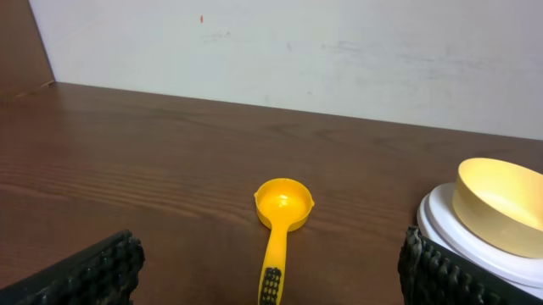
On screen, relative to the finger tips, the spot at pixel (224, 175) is higher.
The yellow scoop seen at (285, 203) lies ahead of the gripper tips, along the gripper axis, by 19.8 cm.
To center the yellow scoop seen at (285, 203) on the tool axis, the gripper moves 1.4 cm to the right and 12.7 cm down.
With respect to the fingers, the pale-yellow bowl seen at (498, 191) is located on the right.
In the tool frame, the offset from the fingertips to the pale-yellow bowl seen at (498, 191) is 26.9 cm to the right, 11.3 cm down and 20.2 cm forward.
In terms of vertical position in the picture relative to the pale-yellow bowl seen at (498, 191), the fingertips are further down.
